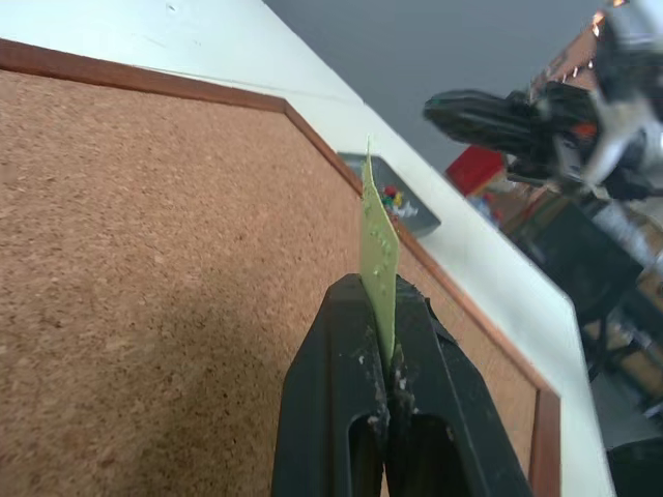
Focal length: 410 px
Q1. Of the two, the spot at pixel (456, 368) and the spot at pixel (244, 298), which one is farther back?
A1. Looks like the spot at pixel (244, 298).

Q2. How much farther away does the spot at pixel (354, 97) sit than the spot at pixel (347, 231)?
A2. 29.9 centimeters, approximately.

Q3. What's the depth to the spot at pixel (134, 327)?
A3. That's 11.2 centimeters.

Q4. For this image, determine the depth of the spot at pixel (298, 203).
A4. 22.1 centimeters from the camera.

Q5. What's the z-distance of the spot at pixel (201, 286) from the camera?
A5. Roughly 13.7 centimeters from the viewpoint.

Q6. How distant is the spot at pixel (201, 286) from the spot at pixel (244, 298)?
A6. They're about 1.7 centimeters apart.

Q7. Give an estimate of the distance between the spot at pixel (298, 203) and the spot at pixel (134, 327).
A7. Close to 12.5 centimeters.

